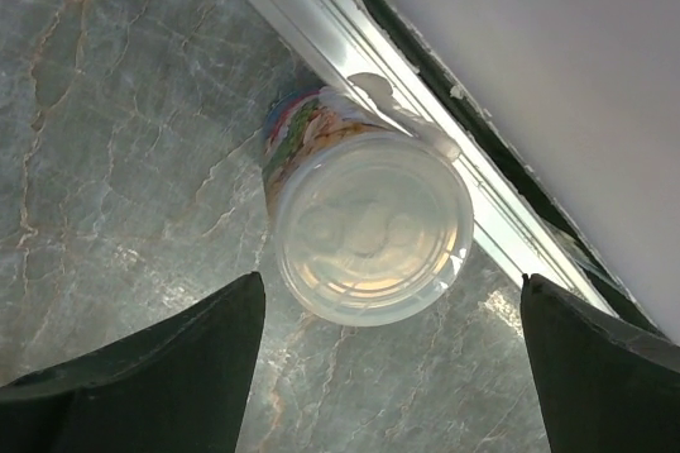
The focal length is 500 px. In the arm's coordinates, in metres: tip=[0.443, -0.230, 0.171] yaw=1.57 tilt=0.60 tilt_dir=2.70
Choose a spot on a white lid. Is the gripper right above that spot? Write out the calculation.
White lid: at (373, 227)
Going straight down, the gripper lands at: (377, 268)
Gap right in the image ~ -0.002 m
Gap up in the image ~ 0.015 m
Image right, in the arm's axes = (cos(yaw), sin(yaw)) = (cos(1.57), sin(1.57)) = (0.001, 1.000)
Image up, in the arm's axes = (-sin(yaw), cos(yaw)) = (-1.000, 0.001)
Move = gap right * image right + gap up * image up = -0.002 * (0.001, 1.000) + 0.015 * (-1.000, 0.001) = (-0.015, -0.002) m
New position = tip + move = (0.443, -0.230) + (-0.015, -0.002) = (0.428, -0.232) m
Distance to move = sqrt((-0.015)**2 + (-0.002)**2) = 0.015 m
Lined up (within 0.02 m)? 0.015 < 0.02, so yes
